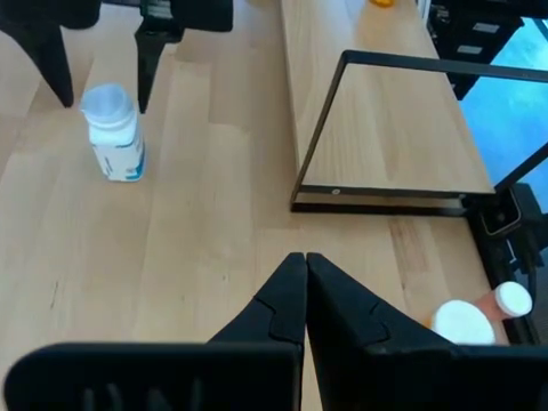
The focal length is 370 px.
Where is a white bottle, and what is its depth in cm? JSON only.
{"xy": [109, 109], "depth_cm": 29.9}
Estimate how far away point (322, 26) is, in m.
0.465
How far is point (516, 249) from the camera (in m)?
0.354
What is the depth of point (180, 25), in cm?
23.8
